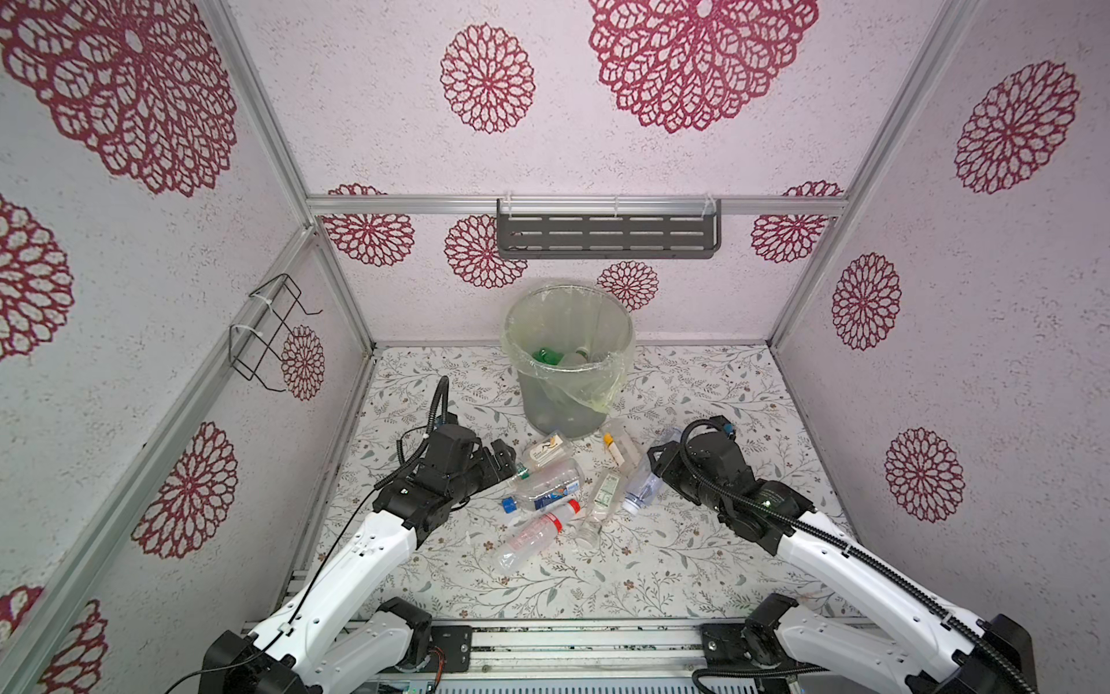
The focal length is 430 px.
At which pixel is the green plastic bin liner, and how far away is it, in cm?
(578, 342), 105.4 cm
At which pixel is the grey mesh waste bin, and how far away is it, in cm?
(569, 344), 105.6 cm
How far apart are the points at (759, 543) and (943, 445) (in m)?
0.466
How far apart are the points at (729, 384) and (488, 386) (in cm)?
64.3
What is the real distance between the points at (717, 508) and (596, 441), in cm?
44.4
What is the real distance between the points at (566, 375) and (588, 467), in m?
0.287
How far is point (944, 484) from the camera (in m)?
0.752
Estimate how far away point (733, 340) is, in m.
1.276
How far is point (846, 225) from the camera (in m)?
0.968
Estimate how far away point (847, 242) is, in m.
0.993
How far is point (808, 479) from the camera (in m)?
0.968
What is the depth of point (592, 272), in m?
1.115
